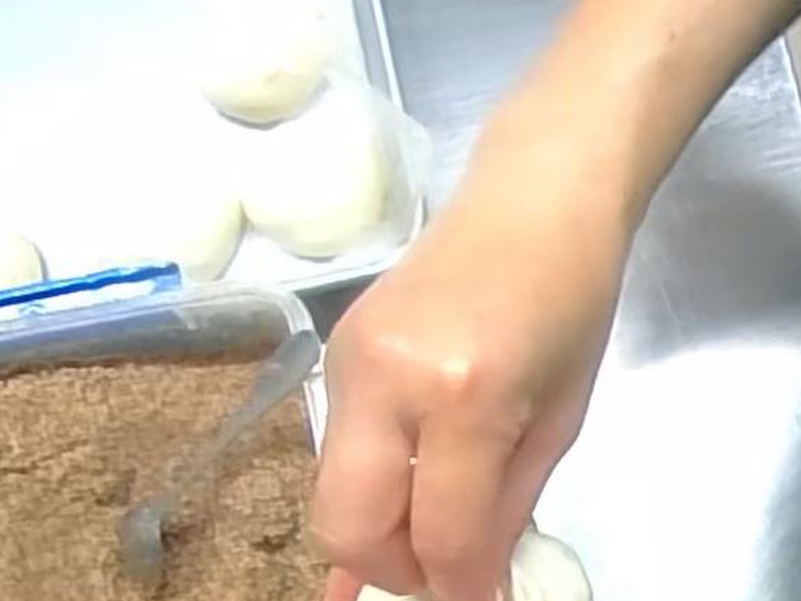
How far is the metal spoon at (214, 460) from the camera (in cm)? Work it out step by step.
Edge pixels: (305, 329), (127, 577)
Actual span across the view ≈ 13.4 cm
Span in pixels = √((305 − 127)² + (577 − 329)²) = 305 px
Focal length ≈ 1010 px
Distance = focal length × actual span ÷ span in pixels = 1010 × 13.4 ÷ 305 = 44.4 cm
